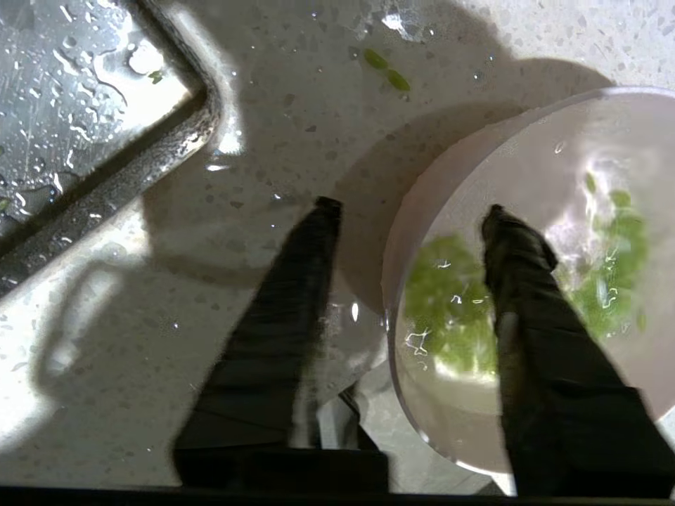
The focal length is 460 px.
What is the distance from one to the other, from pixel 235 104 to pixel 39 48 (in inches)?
2.16

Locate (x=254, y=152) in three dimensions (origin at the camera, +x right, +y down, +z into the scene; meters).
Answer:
(-0.027, -0.033, 0.157)

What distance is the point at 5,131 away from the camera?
0.463 ft

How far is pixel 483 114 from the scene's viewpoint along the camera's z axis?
0.17 metres

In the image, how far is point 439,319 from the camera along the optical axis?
0.549 feet

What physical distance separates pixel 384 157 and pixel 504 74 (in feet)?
0.18

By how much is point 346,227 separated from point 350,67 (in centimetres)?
5.6

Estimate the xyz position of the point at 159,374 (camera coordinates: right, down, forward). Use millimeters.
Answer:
(-65, 45, 174)

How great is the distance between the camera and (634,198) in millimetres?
165

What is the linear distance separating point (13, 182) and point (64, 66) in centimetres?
3.8

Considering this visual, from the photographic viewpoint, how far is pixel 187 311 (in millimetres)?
169

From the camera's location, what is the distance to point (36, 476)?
0.17 m

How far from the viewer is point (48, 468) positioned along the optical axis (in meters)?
0.17

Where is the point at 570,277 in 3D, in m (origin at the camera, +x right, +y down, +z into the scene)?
(0.092, 0.010, 0.174)

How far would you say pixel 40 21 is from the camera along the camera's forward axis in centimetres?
13.5

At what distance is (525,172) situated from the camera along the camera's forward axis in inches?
6.45

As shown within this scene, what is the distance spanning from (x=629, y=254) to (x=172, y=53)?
0.578ft

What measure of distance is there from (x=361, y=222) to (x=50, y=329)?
0.11m
